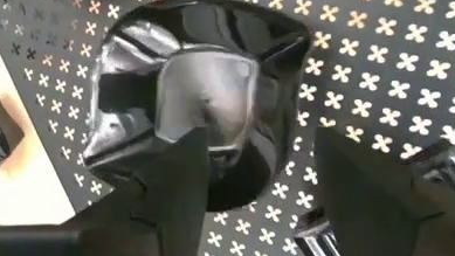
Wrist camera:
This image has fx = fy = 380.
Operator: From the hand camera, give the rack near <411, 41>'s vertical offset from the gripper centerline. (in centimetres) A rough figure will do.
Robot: Up: 2cm.
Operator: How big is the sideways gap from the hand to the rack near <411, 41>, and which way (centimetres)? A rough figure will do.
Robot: Right: 6cm.
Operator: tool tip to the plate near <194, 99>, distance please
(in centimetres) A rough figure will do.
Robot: Roughly 4cm.
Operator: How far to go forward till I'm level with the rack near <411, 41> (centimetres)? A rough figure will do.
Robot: Roughly 5cm.
